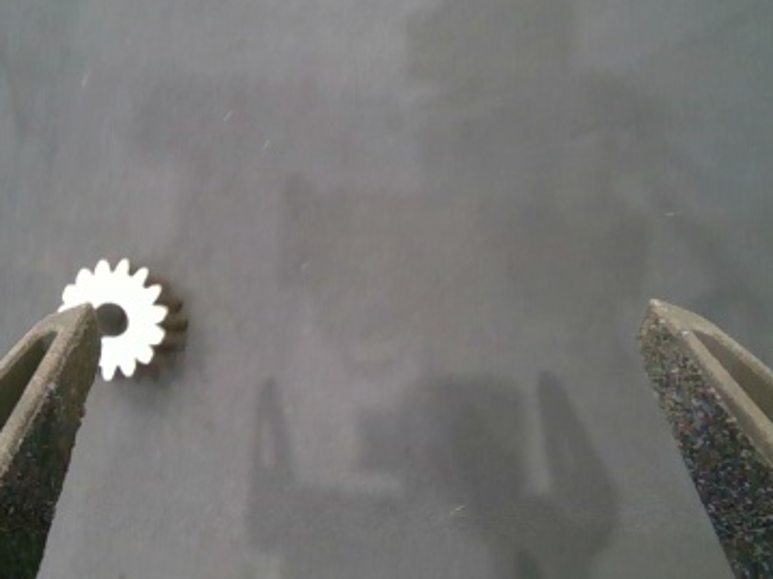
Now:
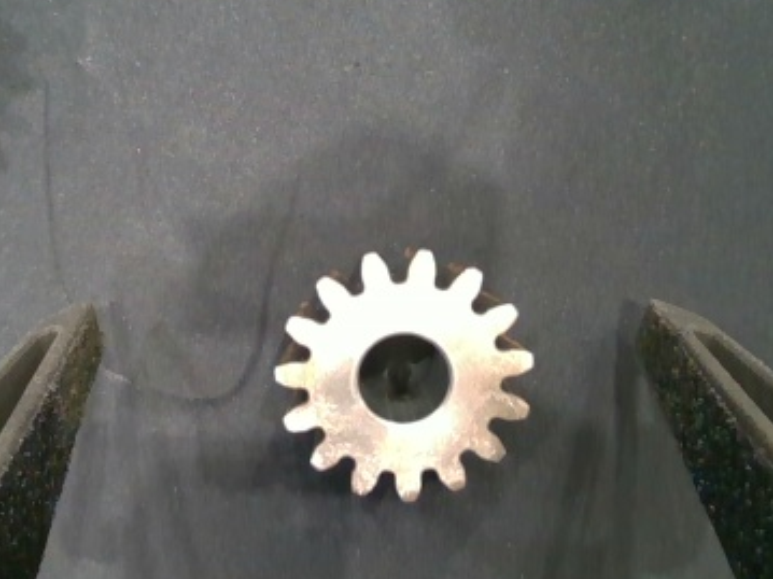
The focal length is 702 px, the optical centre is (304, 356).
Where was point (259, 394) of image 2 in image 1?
hidden
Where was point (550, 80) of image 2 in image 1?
[162, 182]
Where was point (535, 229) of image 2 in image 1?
[180, 246]
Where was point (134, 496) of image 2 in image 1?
hidden
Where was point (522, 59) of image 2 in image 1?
[147, 179]
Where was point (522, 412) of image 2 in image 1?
[164, 316]
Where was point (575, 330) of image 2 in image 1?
[216, 284]
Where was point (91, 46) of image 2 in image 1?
out of view
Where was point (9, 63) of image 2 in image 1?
out of view
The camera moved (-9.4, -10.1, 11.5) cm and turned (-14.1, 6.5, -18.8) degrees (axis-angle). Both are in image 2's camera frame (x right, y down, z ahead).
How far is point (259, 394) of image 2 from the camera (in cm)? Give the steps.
Match in image 1: hidden, so can't triangulate
Estimated depth ~ 14.1 cm
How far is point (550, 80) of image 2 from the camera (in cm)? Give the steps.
Match in image 1: (162, 182)
Lens distortion: small
Without the rotation = (162, 182) rotated by (14.1, -6.5, 18.8) degrees = (162, -80)
Parallax in x = 162 - 550 = -388 px
Pixels from centre = 162 - 304 = -142 px
Depth = (focal length * move right - pixels from centre * move ahead) / parallax = (702 * (-9.4) - (-142) * 11.5) / (-388) = (-6598.8 - (-1633)) / (-388) = -4965.8 / (-388) = 12.8 cm
